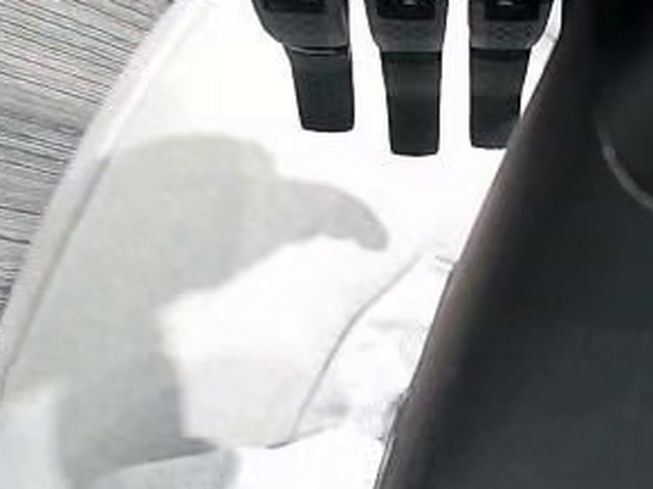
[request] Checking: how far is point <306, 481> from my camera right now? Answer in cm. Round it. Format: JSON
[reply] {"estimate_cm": 26}
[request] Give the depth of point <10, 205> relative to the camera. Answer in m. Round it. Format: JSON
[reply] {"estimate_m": 0.67}
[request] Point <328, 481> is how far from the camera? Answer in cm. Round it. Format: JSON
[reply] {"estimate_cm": 26}
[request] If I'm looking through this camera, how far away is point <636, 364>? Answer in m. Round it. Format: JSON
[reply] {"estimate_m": 0.07}
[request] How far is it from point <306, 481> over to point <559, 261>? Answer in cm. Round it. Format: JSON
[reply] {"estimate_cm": 21}
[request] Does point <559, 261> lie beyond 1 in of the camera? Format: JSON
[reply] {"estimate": true}
